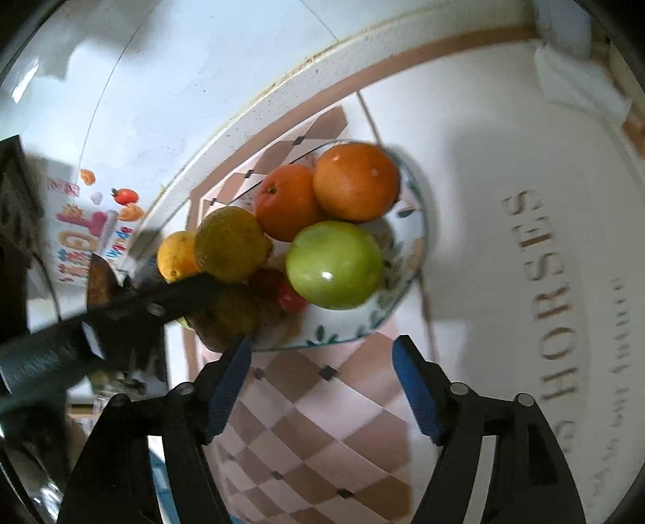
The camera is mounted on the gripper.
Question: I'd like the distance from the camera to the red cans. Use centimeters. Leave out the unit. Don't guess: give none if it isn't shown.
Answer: none

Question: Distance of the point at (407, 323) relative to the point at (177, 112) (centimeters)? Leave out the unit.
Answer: 35.3

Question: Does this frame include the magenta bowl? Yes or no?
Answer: no

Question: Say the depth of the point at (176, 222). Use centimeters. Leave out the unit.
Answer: 41.1

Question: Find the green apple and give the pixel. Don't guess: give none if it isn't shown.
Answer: (334, 264)

